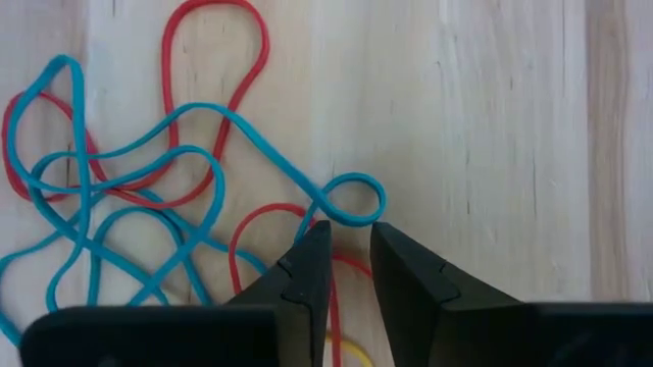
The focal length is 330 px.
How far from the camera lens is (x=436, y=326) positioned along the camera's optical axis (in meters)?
0.062

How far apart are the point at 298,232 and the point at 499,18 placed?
9.7cm

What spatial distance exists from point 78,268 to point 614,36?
202 mm

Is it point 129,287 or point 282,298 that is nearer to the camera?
point 282,298

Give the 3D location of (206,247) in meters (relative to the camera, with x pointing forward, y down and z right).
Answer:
(0.119, 0.023, -0.042)

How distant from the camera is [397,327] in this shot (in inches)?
3.24

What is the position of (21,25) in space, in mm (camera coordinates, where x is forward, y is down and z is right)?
(134, -63, -123)

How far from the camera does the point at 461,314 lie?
0.055 metres

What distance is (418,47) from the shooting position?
0.111 meters

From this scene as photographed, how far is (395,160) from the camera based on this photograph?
111 mm

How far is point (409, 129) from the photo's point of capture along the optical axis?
11.0 centimetres

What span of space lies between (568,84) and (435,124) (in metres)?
0.043

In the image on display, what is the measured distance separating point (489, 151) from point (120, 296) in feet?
0.461

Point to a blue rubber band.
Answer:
(352, 199)

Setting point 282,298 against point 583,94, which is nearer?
point 282,298

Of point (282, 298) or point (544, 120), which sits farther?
point (544, 120)

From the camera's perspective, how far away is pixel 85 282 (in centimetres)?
12.6

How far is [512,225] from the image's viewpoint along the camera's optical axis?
0.342 ft
